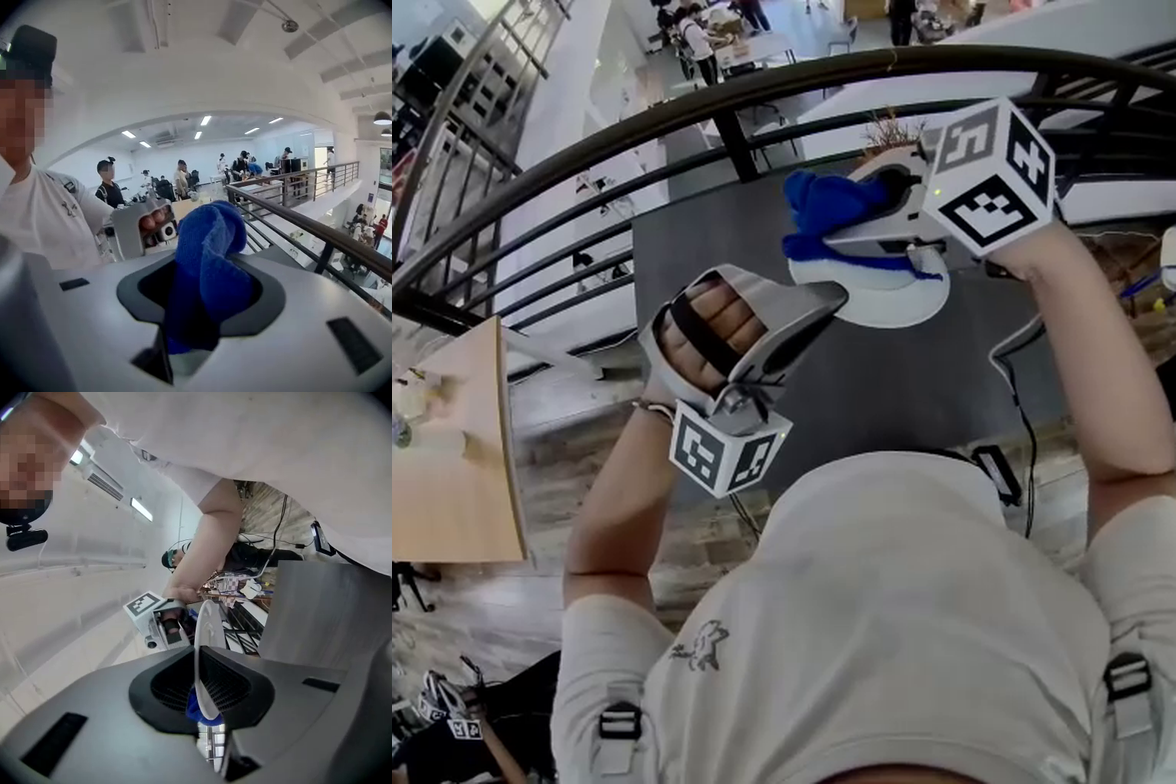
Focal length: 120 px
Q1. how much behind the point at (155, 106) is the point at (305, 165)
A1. 3.4 ft

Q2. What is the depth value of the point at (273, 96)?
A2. 4.7 ft

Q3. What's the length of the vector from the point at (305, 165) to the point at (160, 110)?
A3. 12.0 ft

